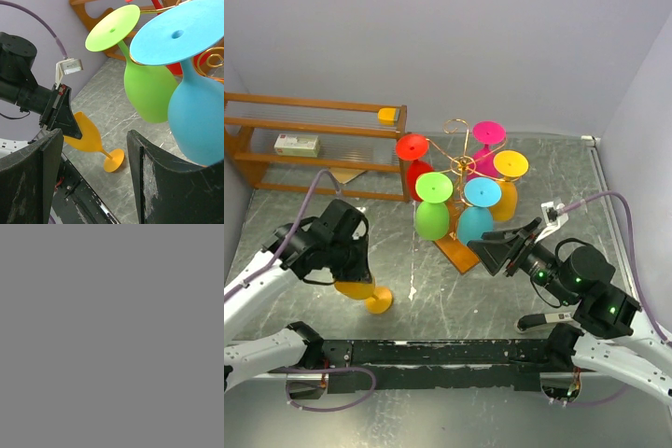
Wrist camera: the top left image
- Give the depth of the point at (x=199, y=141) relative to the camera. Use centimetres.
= 20.2
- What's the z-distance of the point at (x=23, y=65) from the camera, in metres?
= 0.294
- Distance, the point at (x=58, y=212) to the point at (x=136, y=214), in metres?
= 0.240
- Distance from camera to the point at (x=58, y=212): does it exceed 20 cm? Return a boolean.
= true
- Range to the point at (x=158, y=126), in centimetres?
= 51.9
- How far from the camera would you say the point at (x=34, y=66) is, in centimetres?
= 72.5
